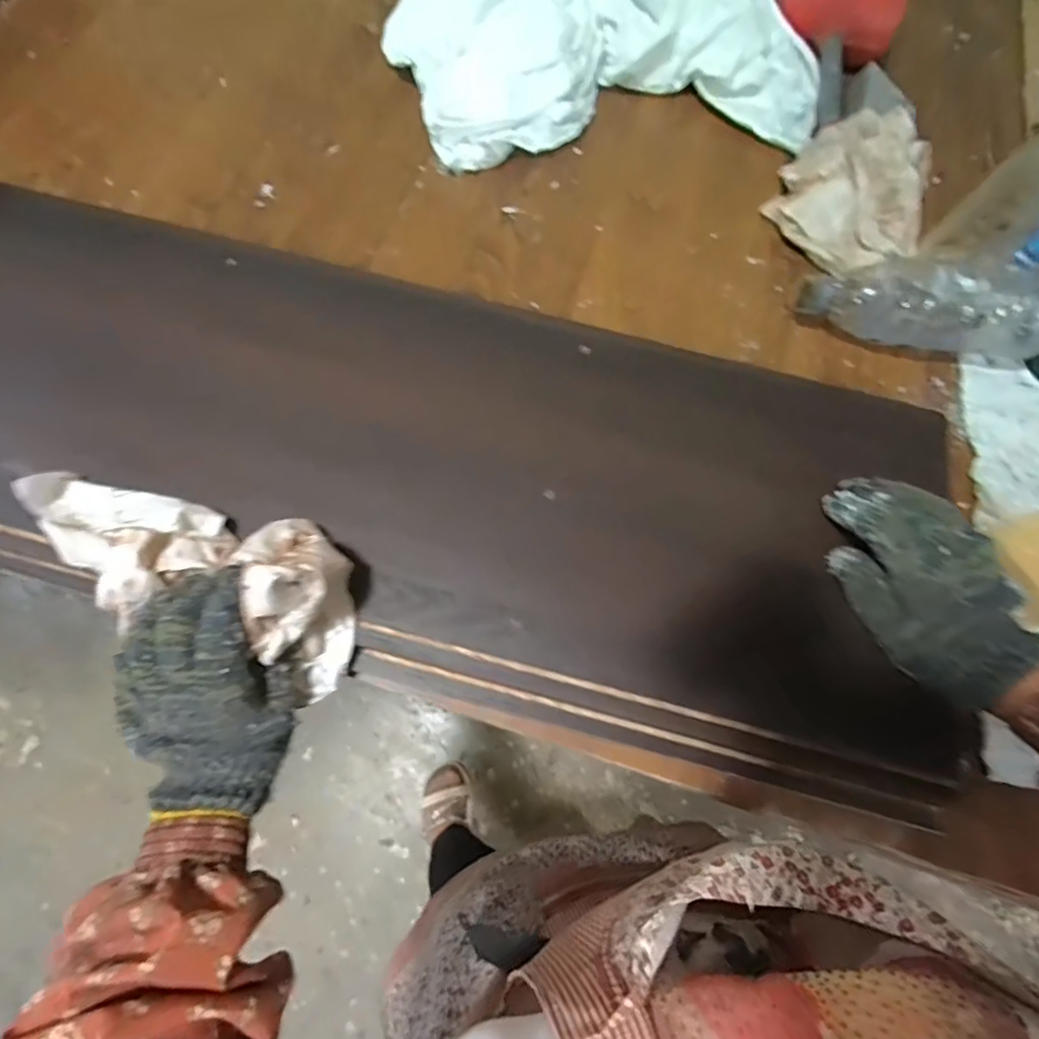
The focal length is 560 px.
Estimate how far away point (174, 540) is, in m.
0.30
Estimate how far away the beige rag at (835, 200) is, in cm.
50.4
